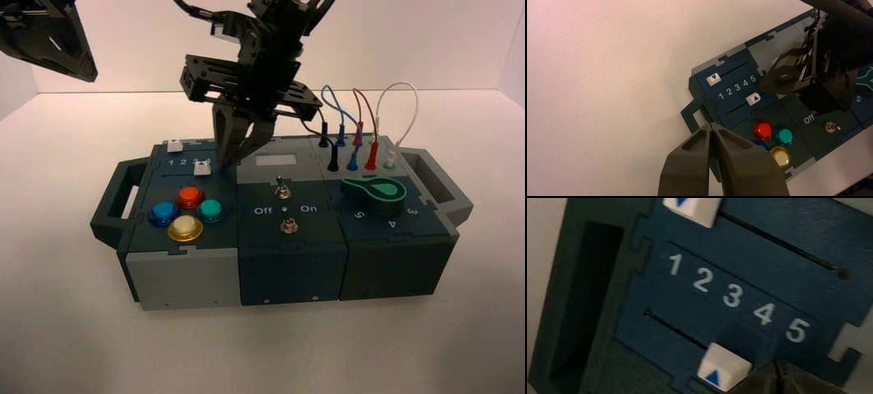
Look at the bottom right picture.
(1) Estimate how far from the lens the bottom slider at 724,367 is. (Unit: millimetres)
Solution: 143 mm.
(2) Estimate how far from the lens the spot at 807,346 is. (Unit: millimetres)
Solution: 137 mm.
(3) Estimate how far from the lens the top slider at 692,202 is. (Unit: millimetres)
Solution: 136 mm.
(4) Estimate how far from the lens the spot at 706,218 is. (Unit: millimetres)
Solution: 141 mm.
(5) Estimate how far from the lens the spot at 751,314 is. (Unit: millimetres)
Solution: 147 mm.
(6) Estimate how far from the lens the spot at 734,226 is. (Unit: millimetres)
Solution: 144 mm.
